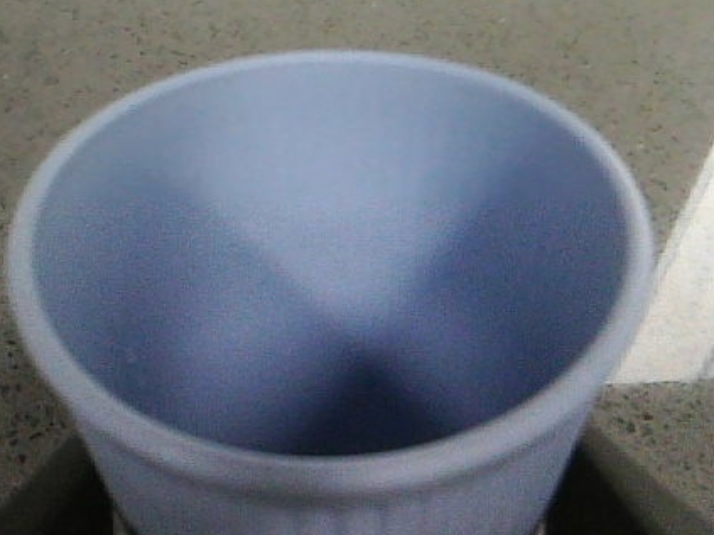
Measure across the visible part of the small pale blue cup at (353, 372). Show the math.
Actual size ~ 6.6 cm
Edges: (41, 372), (611, 372)
Size in the image = 611 - 41 = 570 px
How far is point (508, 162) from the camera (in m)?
0.141
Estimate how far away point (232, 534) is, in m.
0.090
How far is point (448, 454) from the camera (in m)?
0.080
